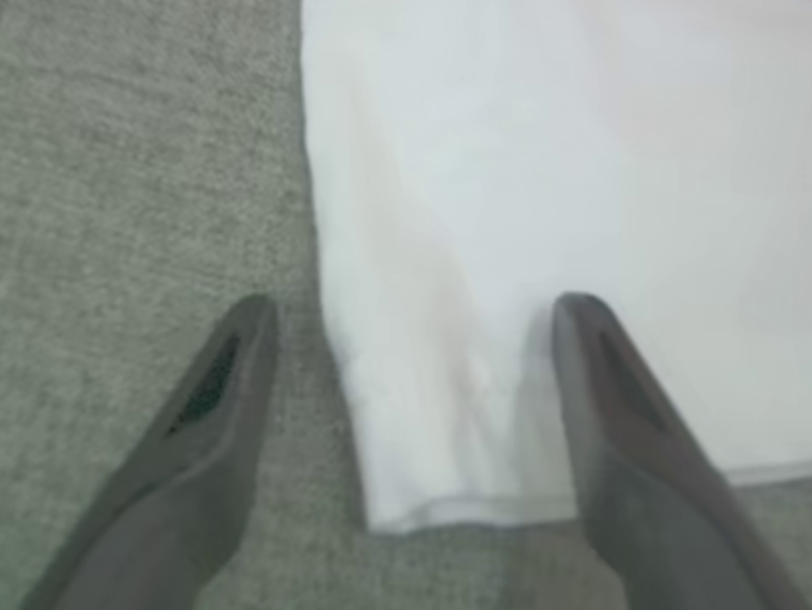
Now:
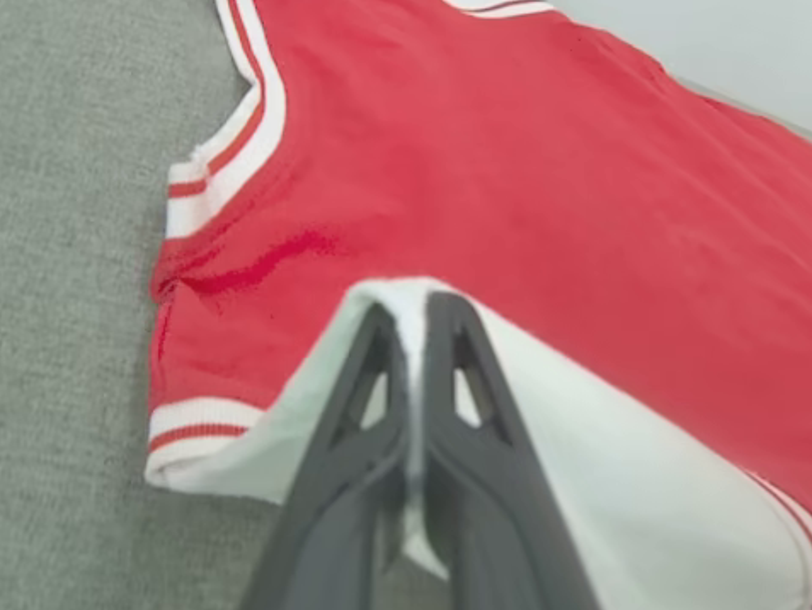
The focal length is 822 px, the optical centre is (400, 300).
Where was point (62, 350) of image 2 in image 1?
out of view
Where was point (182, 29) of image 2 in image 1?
out of view
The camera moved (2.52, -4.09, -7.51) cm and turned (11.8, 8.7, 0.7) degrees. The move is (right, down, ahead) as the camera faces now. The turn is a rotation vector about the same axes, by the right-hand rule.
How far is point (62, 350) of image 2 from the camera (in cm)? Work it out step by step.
Match in image 1: out of view, so can't triangulate
Depth by eye ≈ 19.3 cm
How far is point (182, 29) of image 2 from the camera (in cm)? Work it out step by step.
Match in image 1: out of view, so can't triangulate
Depth by eye ≈ 29.0 cm
